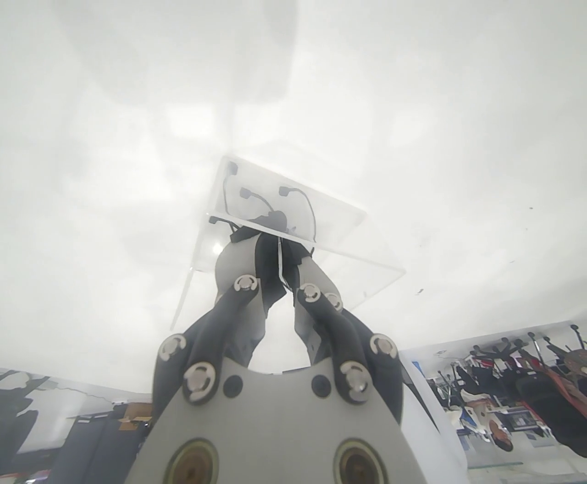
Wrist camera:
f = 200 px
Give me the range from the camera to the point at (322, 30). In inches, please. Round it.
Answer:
3 in
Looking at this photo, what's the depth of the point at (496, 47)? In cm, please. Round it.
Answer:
8 cm
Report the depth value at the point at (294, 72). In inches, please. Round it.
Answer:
3 in
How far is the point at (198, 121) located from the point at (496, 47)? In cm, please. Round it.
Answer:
12 cm
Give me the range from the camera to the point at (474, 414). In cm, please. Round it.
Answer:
345 cm
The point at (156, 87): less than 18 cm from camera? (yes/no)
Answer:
yes
